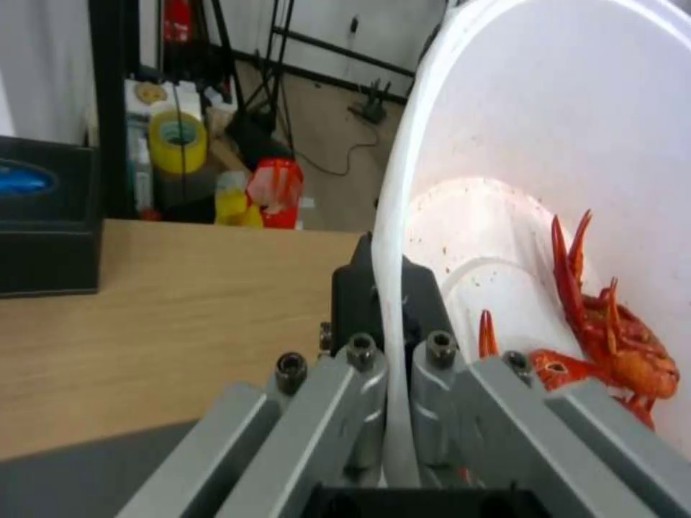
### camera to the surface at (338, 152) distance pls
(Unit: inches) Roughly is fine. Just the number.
98

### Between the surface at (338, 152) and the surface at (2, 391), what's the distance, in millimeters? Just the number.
2254

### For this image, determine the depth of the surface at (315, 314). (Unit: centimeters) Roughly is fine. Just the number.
59

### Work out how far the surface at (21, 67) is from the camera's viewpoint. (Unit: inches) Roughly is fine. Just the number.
18

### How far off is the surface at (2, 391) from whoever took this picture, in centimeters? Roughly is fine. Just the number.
37

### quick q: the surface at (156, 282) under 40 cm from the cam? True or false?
false

